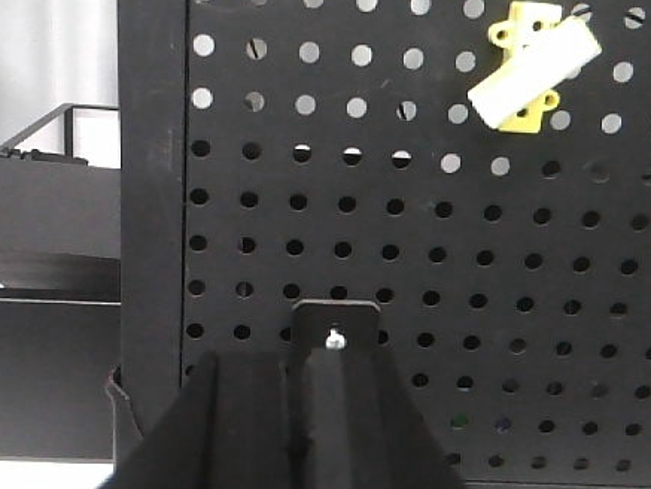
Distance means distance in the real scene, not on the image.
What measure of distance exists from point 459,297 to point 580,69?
0.081 metres

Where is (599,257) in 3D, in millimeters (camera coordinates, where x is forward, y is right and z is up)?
(244, 89, -4)

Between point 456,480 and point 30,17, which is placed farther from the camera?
point 30,17

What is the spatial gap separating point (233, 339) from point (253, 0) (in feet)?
0.358

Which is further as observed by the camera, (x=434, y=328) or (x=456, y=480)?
(x=434, y=328)

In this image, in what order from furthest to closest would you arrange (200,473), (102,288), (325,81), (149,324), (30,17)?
1. (30,17)
2. (102,288)
3. (149,324)
4. (325,81)
5. (200,473)

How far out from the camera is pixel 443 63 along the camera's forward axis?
0.219m

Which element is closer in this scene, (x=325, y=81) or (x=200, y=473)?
(x=200, y=473)

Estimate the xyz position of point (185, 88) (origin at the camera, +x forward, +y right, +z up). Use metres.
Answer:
(0.214, -0.041, 0.046)

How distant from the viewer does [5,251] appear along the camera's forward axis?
27.5cm

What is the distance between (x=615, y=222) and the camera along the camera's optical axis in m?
0.240

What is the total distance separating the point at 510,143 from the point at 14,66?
82.2cm

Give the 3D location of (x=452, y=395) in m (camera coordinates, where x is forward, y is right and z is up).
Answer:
(0.261, 0.044, -0.053)

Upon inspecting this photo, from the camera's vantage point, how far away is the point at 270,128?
222mm

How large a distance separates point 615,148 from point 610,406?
9.3cm

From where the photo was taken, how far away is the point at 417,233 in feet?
0.781

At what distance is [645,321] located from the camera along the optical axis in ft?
0.832

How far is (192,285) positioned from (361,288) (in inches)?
2.20

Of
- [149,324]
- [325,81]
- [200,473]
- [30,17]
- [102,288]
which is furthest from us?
[30,17]

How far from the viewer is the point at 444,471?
8.1 centimetres

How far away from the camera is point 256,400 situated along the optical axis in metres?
0.095

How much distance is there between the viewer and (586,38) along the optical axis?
0.201 m

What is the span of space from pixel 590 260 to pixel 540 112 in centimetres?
5.6
